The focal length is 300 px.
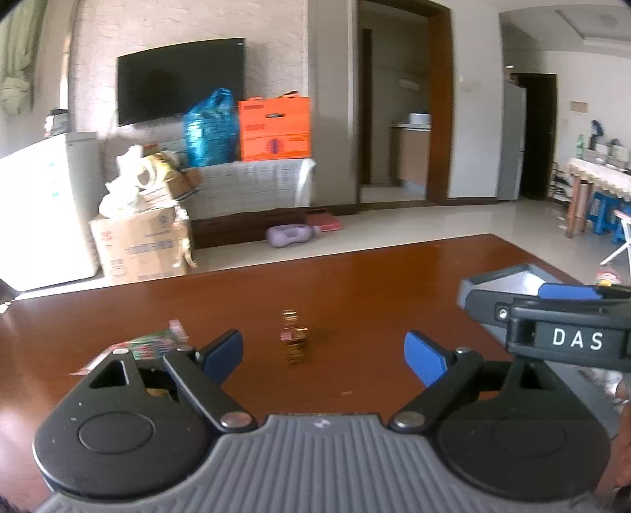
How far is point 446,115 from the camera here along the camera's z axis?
2.447m

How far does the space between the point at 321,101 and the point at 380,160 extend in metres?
1.896

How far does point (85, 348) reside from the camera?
30.9 cm

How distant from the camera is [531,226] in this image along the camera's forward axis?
91.19 inches

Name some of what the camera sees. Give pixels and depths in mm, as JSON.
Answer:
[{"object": "flat green-and-red snack packet", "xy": [153, 343], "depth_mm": 252}, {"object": "small gold-wrapped snack", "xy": [294, 335], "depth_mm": 349}, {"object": "brown table", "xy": [354, 276], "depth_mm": 507}]

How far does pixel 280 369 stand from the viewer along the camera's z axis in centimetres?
31.2

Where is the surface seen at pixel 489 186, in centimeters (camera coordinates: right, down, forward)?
(195.2, -89.3, 293.8)

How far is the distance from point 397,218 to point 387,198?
0.701 m

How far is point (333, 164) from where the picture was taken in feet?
7.480

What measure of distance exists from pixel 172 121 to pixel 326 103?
46.77 inches

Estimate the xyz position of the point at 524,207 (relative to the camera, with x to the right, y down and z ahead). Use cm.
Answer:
(253.8, -69.3, 299.8)

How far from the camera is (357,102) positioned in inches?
82.77

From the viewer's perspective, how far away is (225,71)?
168.8 centimetres

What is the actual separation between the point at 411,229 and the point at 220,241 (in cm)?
138.6

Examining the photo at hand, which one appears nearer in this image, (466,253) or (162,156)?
(466,253)

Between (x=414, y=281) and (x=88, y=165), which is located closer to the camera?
(x=414, y=281)

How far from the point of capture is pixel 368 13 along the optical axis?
2807 mm

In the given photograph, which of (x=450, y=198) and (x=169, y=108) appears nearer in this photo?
(x=169, y=108)
